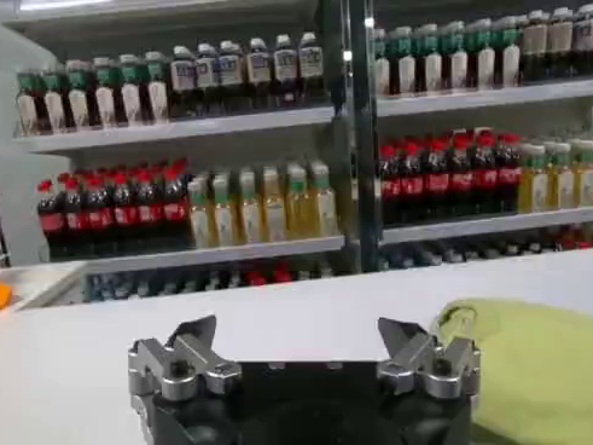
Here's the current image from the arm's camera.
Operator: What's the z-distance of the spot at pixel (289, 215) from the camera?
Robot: Approximately 1.151 m.
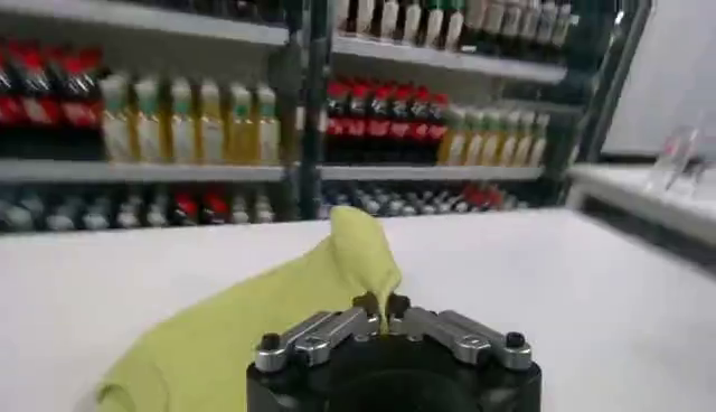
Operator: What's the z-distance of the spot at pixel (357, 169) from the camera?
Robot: Approximately 1.114 m.
